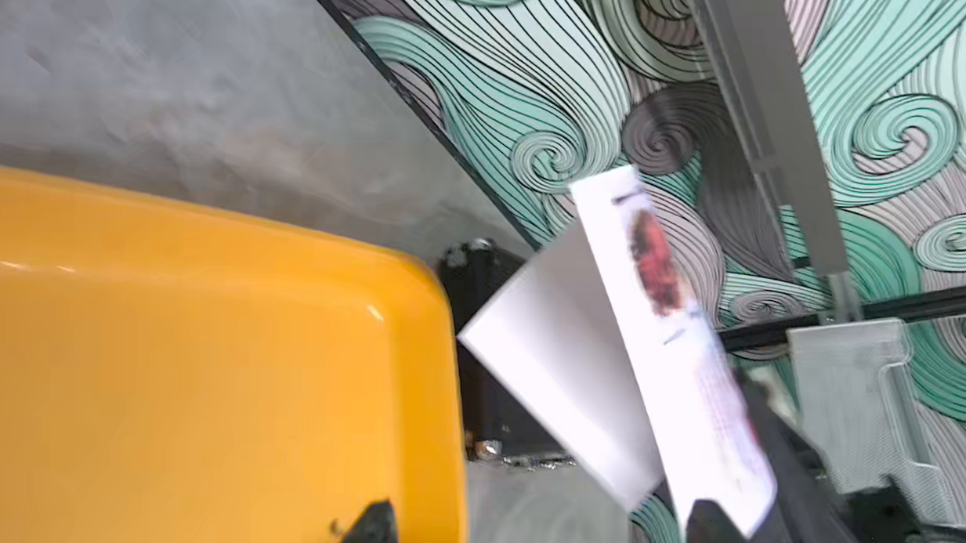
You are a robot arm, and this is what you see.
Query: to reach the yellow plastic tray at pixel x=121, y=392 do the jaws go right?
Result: no
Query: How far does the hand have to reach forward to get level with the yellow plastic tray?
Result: Depth-wise, along the approach, the yellow plastic tray lies in front of the fingers by 169 mm.
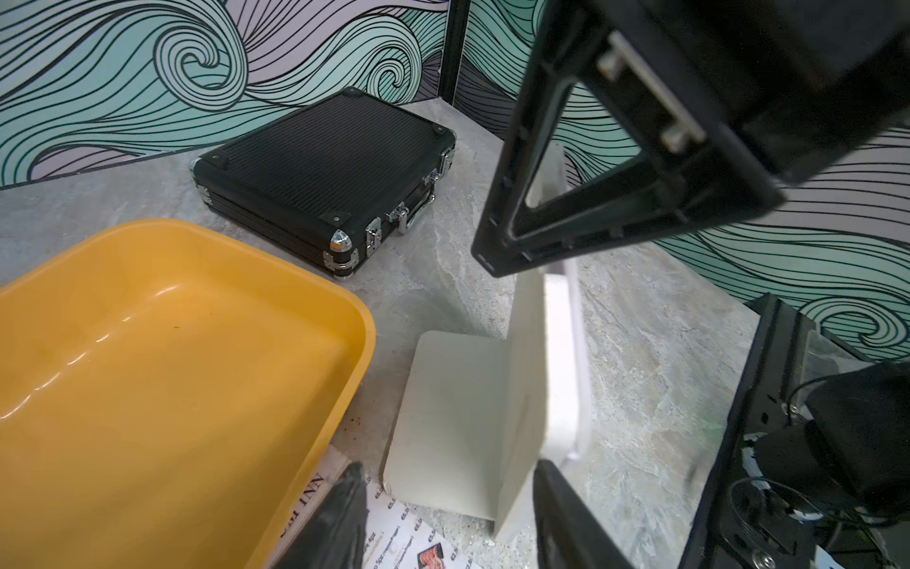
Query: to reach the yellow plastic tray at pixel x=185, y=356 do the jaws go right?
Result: no
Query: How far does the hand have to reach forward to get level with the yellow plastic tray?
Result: Depth-wise, along the approach, the yellow plastic tray lies in front of the fingers by 164 mm.
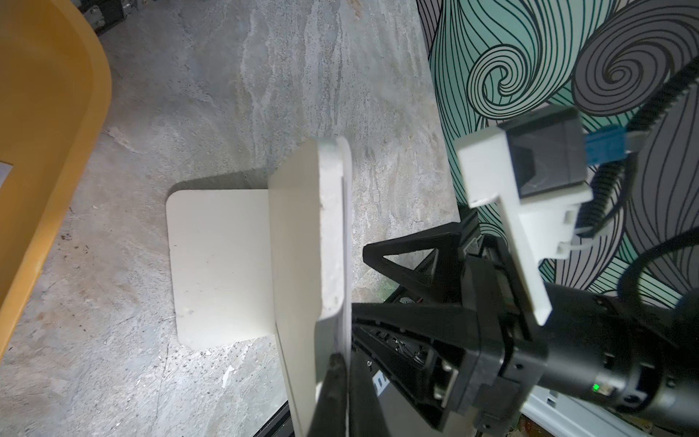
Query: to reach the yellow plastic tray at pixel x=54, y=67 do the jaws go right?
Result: no
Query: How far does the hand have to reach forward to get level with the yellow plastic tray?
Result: Depth-wise, along the approach, the yellow plastic tray lies in front of the fingers by 149 mm.
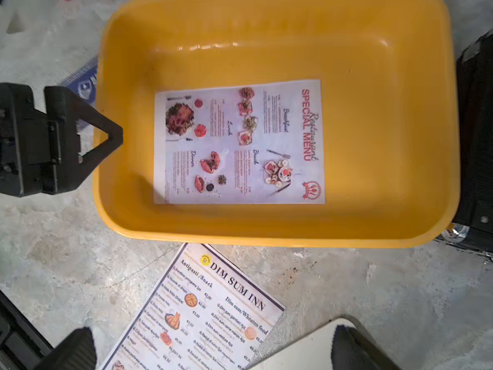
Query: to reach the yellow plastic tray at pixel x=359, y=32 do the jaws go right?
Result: yes
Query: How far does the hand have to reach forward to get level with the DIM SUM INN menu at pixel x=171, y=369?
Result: Depth-wise, along the approach, the DIM SUM INN menu at pixel x=171, y=369 lies in front of the fingers by 145 mm.
